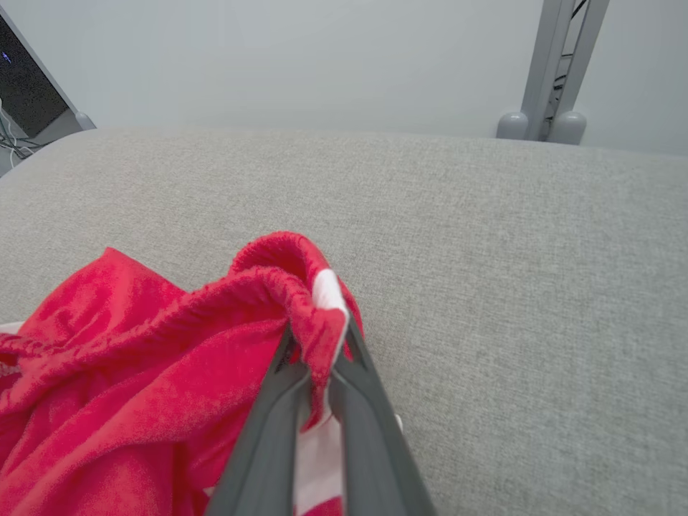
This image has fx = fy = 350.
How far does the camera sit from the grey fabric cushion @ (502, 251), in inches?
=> 8.2 in
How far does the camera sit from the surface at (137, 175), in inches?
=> 13.7 in
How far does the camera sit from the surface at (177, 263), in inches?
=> 9.6 in
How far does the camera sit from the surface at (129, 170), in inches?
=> 14.0 in
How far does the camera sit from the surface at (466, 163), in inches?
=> 10.8 in
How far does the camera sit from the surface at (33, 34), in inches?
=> 26.2 in
